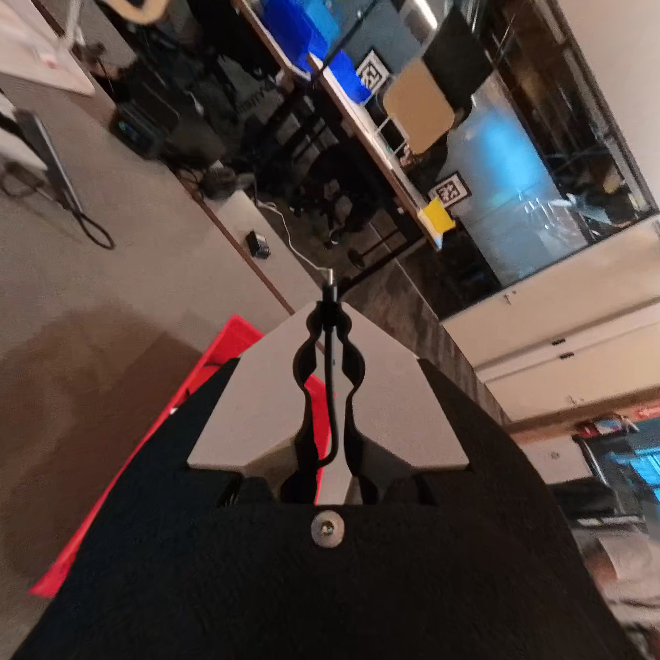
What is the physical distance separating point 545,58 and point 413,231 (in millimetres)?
2716

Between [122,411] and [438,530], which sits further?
[122,411]

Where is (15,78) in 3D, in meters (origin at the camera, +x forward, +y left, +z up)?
(0.430, 0.471, 0.377)

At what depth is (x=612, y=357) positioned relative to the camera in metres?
3.643

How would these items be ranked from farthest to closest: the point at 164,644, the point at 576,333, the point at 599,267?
the point at 576,333 > the point at 599,267 > the point at 164,644

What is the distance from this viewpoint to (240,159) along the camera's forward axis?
1.767 m

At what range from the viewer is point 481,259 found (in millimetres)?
3659

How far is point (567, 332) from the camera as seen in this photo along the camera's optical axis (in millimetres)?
3713

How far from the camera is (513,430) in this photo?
3.131 m

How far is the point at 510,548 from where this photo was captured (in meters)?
0.049

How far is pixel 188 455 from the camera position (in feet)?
0.219

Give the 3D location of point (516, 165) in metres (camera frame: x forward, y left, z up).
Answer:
(3.118, -2.026, 1.795)

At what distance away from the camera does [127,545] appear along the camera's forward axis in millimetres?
52

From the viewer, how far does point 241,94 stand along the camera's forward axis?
2545 mm

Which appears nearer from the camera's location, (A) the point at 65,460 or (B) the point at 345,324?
(B) the point at 345,324

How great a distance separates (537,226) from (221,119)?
11.237 feet

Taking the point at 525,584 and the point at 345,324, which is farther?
the point at 345,324

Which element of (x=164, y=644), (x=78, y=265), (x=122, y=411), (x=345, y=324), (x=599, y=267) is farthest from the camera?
(x=599, y=267)

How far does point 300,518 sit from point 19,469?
360mm

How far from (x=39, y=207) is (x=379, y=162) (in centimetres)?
150.6

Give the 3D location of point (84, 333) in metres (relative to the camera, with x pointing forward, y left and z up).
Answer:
(0.347, 0.296, -0.004)

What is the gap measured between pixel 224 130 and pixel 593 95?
338.2 cm

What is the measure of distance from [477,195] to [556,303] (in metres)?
1.690
